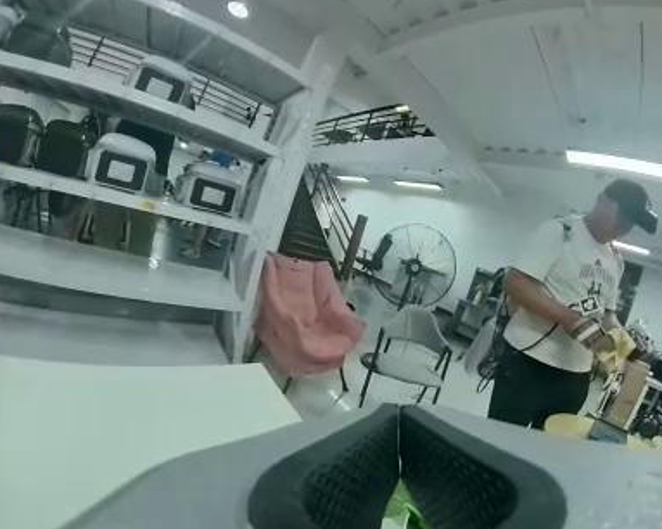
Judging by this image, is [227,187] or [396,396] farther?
[396,396]

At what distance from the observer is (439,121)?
263.7cm

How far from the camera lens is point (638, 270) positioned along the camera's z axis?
290.7 centimetres

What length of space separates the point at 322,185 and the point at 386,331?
5069 mm

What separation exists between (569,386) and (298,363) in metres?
1.459

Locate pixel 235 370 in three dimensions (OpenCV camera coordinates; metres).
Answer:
(-0.229, 0.243, 0.593)

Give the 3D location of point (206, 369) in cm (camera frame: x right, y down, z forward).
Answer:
(-28.7, 22.8, 56.3)

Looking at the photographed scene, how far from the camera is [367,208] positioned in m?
6.105

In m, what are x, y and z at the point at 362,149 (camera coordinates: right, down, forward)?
(0.589, -2.461, 5.355)

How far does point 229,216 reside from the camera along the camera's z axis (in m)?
1.536

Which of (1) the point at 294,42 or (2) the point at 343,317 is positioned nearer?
(2) the point at 343,317

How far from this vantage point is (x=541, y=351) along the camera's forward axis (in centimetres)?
79.8

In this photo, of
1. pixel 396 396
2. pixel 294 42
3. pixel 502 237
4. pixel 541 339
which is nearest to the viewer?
pixel 541 339

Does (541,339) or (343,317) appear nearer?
(541,339)

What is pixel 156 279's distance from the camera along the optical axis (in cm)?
141.7

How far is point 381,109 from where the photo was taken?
17.803 feet

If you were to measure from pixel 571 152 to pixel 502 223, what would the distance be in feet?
8.034

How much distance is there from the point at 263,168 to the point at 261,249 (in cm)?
64.5

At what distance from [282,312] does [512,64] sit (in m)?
2.594

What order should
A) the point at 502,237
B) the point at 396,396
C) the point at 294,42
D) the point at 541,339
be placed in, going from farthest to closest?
the point at 502,237 > the point at 294,42 > the point at 396,396 > the point at 541,339

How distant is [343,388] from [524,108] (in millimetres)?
3121

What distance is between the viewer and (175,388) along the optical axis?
473mm

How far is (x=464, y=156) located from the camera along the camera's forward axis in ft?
10.266
